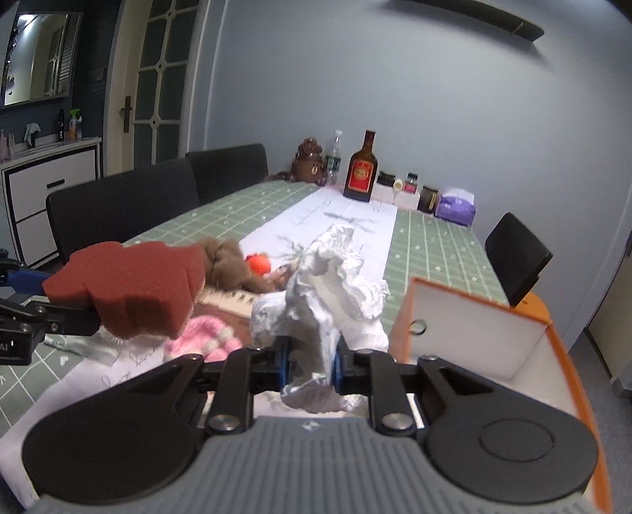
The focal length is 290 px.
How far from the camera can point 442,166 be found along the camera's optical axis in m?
1.020

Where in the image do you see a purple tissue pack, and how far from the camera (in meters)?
[456, 207], 0.988 meters

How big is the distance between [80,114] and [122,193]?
179.9 cm

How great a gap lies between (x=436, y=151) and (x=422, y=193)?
18.2 centimetres

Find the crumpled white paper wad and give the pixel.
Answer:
(328, 300)

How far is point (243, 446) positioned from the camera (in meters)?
0.047

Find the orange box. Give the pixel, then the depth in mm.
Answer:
(486, 335), 332 mm

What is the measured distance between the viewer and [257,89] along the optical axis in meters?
1.107

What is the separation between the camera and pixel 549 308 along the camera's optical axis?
1.081 meters

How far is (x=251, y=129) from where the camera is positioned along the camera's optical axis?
1.191m

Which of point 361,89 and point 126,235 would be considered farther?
point 361,89

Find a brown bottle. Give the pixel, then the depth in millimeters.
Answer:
[360,170], 968 millimeters

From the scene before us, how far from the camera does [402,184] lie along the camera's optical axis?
3.407ft

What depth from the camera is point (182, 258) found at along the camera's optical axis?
17.6cm

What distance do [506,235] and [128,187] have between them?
105.5 cm

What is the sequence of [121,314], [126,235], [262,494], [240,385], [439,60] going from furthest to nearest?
1. [439,60]
2. [126,235]
3. [121,314]
4. [240,385]
5. [262,494]

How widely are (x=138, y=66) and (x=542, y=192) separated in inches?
90.41

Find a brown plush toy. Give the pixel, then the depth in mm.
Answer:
[233,264], 317 mm

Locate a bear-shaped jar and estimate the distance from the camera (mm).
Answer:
[310,162], 1087 mm

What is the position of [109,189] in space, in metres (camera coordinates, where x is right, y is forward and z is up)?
(-0.419, 0.495, 0.161)

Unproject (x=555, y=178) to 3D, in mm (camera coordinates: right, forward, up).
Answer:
(996, 862, 363)

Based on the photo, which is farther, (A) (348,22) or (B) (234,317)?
(A) (348,22)

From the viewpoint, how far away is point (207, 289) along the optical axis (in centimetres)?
32.0
